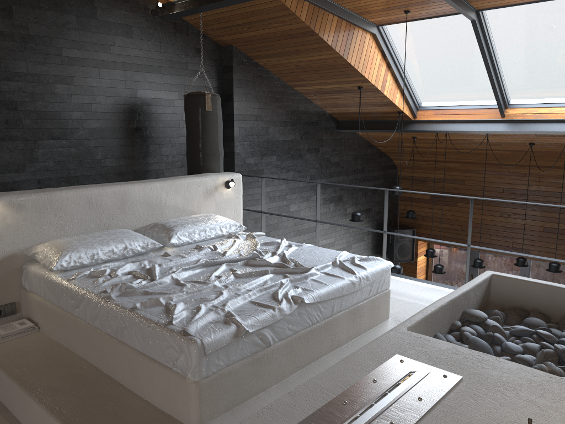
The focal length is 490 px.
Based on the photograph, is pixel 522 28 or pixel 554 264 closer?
pixel 522 28

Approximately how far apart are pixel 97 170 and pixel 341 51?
10.5 ft

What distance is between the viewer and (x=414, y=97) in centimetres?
735

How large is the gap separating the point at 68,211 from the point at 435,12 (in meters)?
4.63

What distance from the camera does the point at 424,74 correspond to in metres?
6.95

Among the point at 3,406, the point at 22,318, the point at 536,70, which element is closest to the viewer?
the point at 3,406

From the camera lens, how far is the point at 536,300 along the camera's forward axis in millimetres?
3211

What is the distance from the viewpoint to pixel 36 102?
4830 millimetres

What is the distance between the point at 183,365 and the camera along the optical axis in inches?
89.5

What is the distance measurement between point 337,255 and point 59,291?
1.87 m

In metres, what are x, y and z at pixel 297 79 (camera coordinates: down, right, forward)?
(-1.90, 0.22, 7.05)

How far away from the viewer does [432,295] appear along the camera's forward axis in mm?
4643

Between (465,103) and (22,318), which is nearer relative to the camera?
(22,318)

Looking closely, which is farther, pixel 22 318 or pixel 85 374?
pixel 22 318

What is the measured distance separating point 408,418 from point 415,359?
47 cm

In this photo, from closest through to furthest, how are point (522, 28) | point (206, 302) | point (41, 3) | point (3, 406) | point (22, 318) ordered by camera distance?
point (206, 302) < point (3, 406) < point (22, 318) < point (41, 3) < point (522, 28)

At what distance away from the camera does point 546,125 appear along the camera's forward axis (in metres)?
6.31

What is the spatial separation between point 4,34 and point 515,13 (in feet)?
17.4

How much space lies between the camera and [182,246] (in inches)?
155

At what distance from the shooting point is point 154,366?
7.95 feet

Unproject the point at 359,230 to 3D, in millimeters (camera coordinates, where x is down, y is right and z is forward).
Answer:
(371, 1465, 9316)

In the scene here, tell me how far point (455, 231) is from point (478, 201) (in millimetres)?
751

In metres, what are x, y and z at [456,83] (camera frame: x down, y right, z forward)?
(-1.77, 2.42, 6.82)
